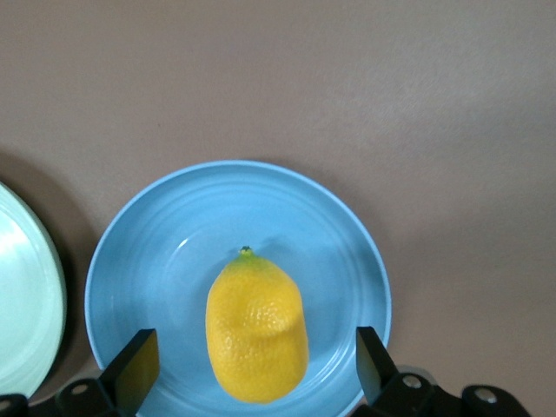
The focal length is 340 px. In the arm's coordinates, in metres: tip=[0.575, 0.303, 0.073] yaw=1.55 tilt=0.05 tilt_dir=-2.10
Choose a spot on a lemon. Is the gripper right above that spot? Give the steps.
Lemon: at (257, 343)
Where the gripper would land: (260, 321)
Error right in the image ≈ -0.001 m
Error up in the image ≈ -0.010 m
Image right, in the arm's axes = (cos(yaw), sin(yaw)) = (cos(1.55), sin(1.55)) = (0.021, 1.000)
Image up, in the arm's axes = (-sin(yaw), cos(yaw)) = (-1.000, 0.021)
Move = error right · image right + error up · image up = -0.001 · (0.021, 1.000) + (-0.010) · (-1.000, 0.021) = (0.010, -0.001) m
Target = tip + move = (0.575, 0.303) + (0.010, -0.001) = (0.585, 0.302) m
Distance to move = √(0.010² + (-0.001)²) = 0.010 m
Lined up (within 0.02 m)? 0.010 < 0.02, so yes
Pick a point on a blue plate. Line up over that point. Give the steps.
Blue plate: at (168, 243)
Where the gripper would land: (260, 321)
Error right in the image ≈ -0.065 m
Error up in the image ≈ 0.033 m
Image right, in the arm's axes = (cos(yaw), sin(yaw)) = (cos(1.55), sin(1.55)) = (0.021, 1.000)
Image up, in the arm's axes = (-sin(yaw), cos(yaw)) = (-1.000, 0.021)
Move = error right · image right + error up · image up = -0.065 · (0.021, 1.000) + 0.033 · (-1.000, 0.021) = (-0.034, -0.064) m
Target = tip + move = (0.575, 0.303) + (-0.034, -0.064) = (0.541, 0.239) m
Distance to move = √((-0.034)² + (-0.064)²) = 0.072 m
Lined up before the move (within 0.02 m)? 0.072 ≥ 0.02, so no
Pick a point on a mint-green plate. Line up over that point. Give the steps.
Mint-green plate: at (31, 275)
Where the gripper would land: (260, 321)
Error right in the image ≈ -0.153 m
Error up in the image ≈ 0.013 m
Image right, in the arm's axes = (cos(yaw), sin(yaw)) = (cos(1.55), sin(1.55)) = (0.021, 1.000)
Image up, in the arm's axes = (-sin(yaw), cos(yaw)) = (-1.000, 0.021)
Move = error right · image right + error up · image up = -0.153 · (0.021, 1.000) + 0.013 · (-1.000, 0.021) = (-0.016, -0.153) m
Target = tip + move = (0.575, 0.303) + (-0.016, -0.153) = (0.559, 0.150) m
Distance to move = √((-0.016)² + (-0.153)²) = 0.154 m
Lined up before the move (within 0.02 m)? 0.154 ≥ 0.02, so no
